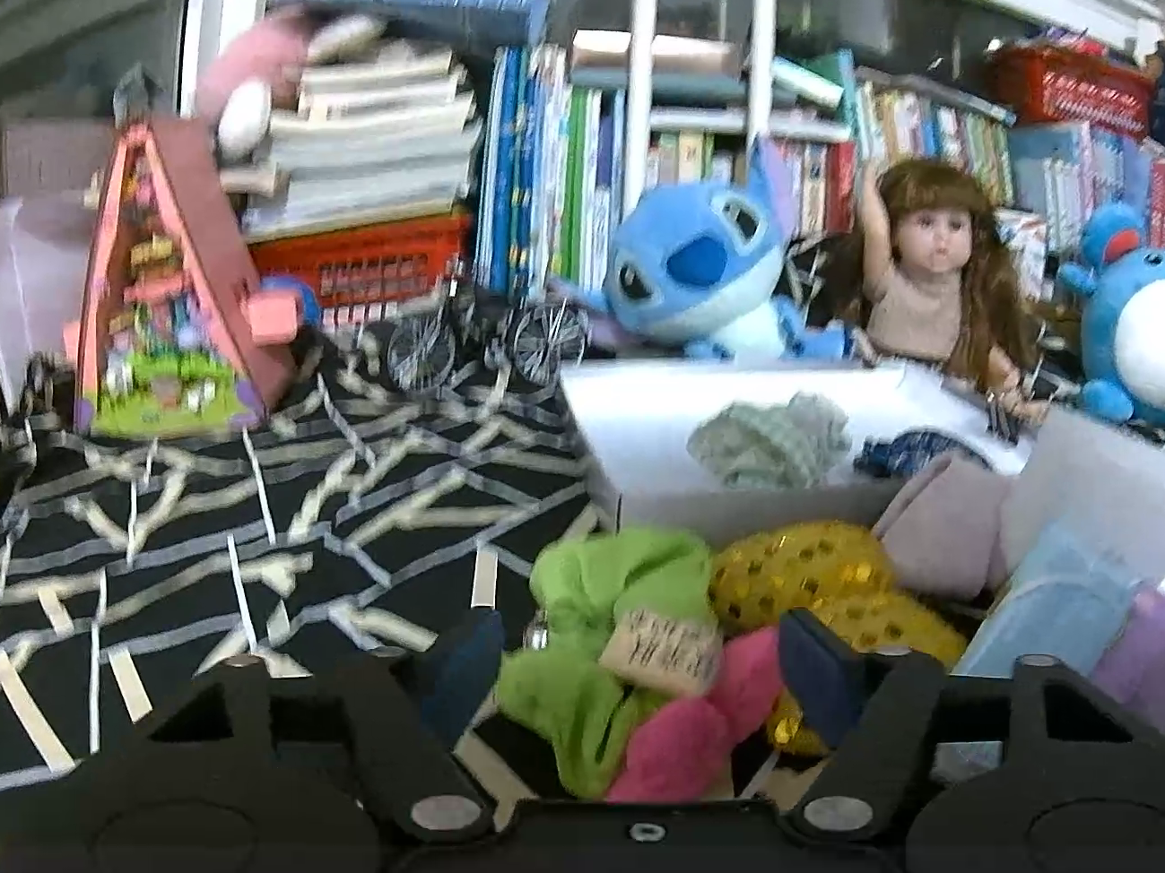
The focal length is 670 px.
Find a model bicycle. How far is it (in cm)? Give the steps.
Pixel: (527, 335)
Endpoints: (393, 334), (587, 323)
Size in the image = √((587 - 393)² + (334 - 323)²) = 194 px
True size ≈ 16.8 cm
Distance from the camera = focal length × true size / size in the image = 670 × 16.8 / 194 = 58.0 cm
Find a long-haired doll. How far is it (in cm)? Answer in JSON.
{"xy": [921, 274], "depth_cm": 54.2}
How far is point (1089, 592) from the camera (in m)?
0.17
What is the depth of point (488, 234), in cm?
57.1
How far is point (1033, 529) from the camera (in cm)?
21.3
